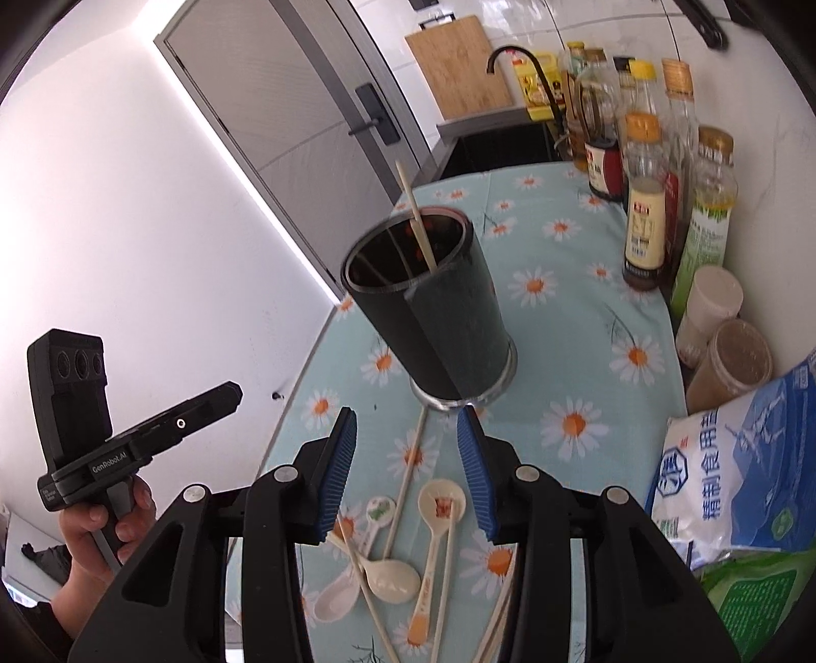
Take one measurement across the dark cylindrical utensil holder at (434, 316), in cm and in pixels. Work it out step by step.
True span: about 19.2 cm
Opposite edges: (382, 221), (502, 383)
Span in pixels = sqrt((502 - 382)^2 + (383 - 221)^2) = 202 px
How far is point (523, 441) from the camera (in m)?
0.258
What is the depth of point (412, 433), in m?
0.312
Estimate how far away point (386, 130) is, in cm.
103.4
